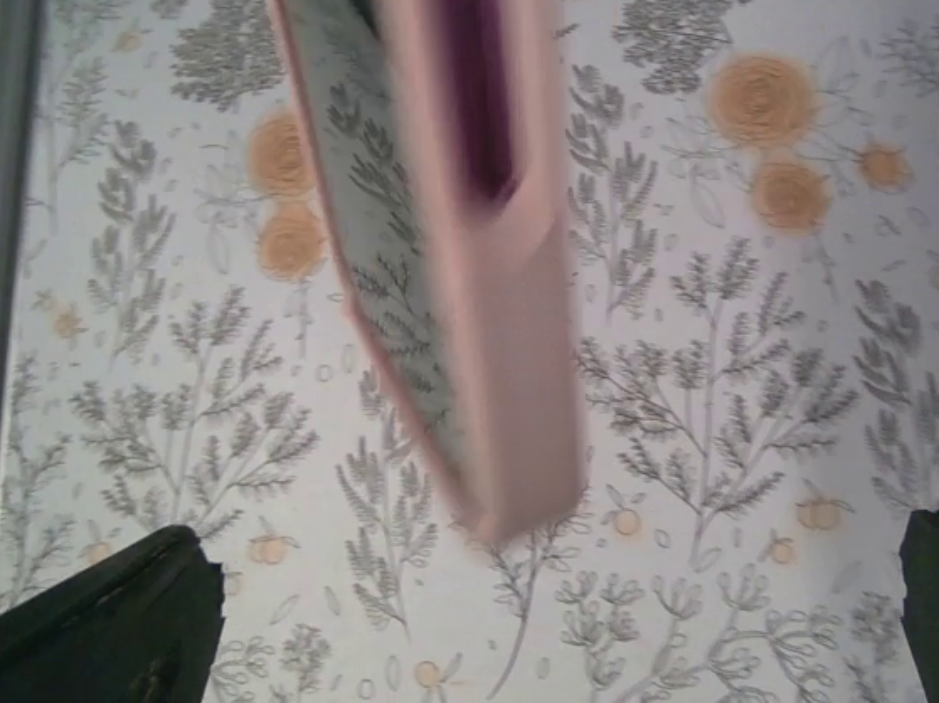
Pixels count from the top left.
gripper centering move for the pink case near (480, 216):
1 cm to the left, 5 cm up.
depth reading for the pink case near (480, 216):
5 cm.
